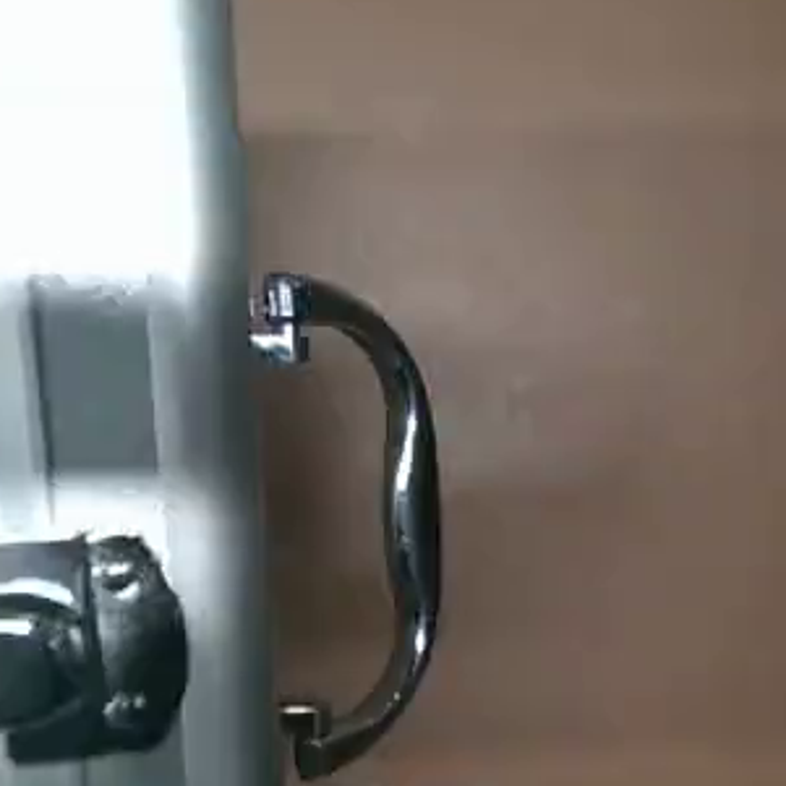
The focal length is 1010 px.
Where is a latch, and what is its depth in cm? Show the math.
Position in the image: (79, 646)
Opposite edges: (73, 539), (94, 755)
Apparent size = √((94 - 73)² + (755 - 539)²) = 217 px
Physical size ≈ 3.2 cm
Distance = focal length × physical size / apparent size = 1010 × 3.2 / 217 = 14.9 cm
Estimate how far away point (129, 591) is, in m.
0.145
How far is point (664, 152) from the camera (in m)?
0.425
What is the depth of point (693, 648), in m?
0.462
